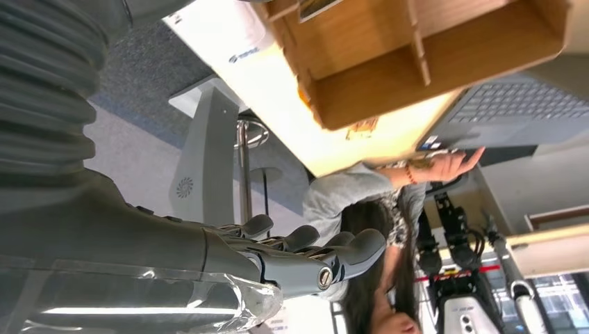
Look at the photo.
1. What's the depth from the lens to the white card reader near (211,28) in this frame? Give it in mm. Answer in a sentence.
The camera is separated from the white card reader near (211,28) by 297 millimetres.
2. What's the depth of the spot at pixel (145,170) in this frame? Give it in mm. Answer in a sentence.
The camera is separated from the spot at pixel (145,170) by 2255 millimetres.
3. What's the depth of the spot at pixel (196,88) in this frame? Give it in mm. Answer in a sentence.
The camera is separated from the spot at pixel (196,88) by 1481 millimetres.
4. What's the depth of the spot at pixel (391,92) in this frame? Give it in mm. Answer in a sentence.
The camera is separated from the spot at pixel (391,92) by 269 millimetres.
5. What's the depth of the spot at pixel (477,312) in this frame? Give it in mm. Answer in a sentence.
The camera is separated from the spot at pixel (477,312) by 1649 millimetres.
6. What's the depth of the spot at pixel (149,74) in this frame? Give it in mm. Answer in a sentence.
The camera is separated from the spot at pixel (149,74) by 1410 millimetres.
